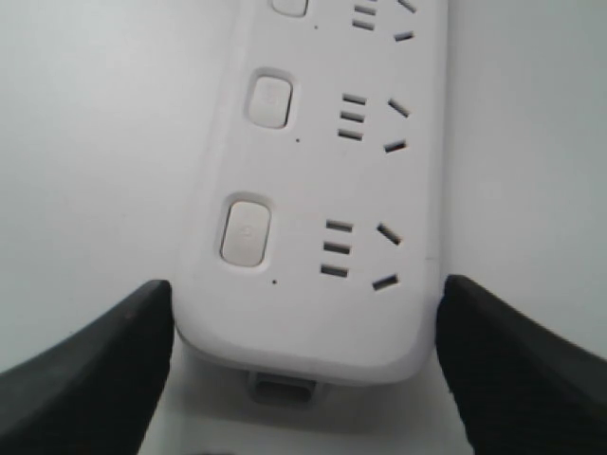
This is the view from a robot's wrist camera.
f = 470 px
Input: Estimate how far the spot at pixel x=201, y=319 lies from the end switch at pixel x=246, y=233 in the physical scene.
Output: 2.4 centimetres
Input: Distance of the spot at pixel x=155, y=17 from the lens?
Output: 18.0 centimetres
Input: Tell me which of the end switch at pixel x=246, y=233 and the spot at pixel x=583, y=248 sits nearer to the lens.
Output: the end switch at pixel x=246, y=233
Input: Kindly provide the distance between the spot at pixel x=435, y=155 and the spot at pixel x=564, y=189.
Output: 7.4 centimetres
